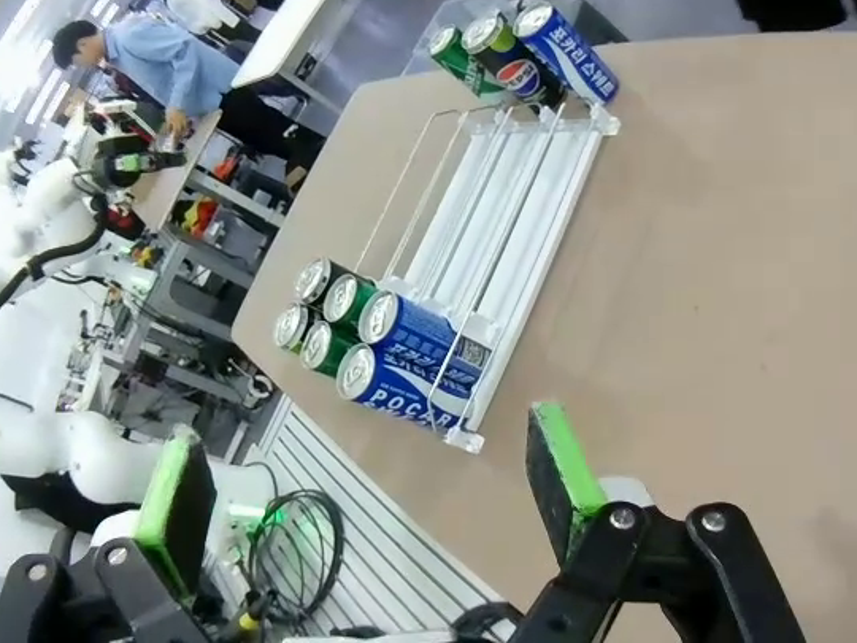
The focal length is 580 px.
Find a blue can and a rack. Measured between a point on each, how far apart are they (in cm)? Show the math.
Blue can: at (392, 389), depth ≈ 50.4 cm
Rack: at (480, 242), depth ≈ 67.0 cm
Difference in the image plane ≈ 17.0 cm
Depth difference = 67.0 − 50.4 = 16.6 cm
Straight-line distance = √(difference in the image plane² + depth difference²) = √(17.0² + 16.6²) = 23.8 cm
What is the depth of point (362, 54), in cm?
399.7
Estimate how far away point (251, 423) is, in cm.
283.2
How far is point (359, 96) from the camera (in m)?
1.158
